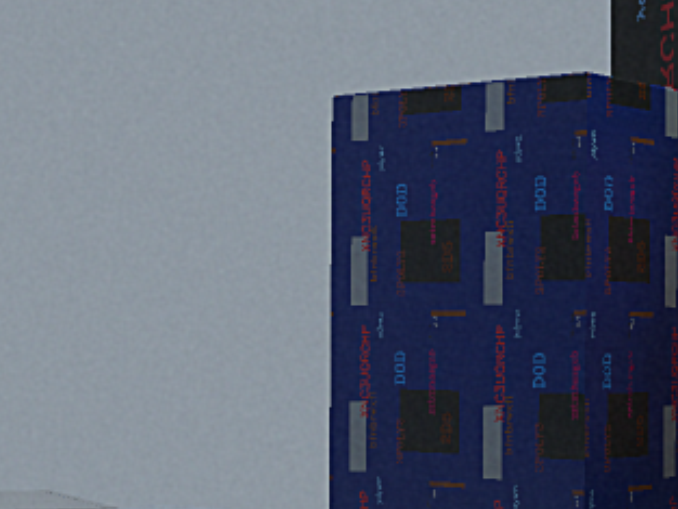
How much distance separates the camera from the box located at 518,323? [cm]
Roughly 61.9 centimetres

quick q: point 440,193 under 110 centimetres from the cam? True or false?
True

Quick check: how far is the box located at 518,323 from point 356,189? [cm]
Roughly 7.8 centimetres

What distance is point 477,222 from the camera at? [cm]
Roughly 63.1 centimetres

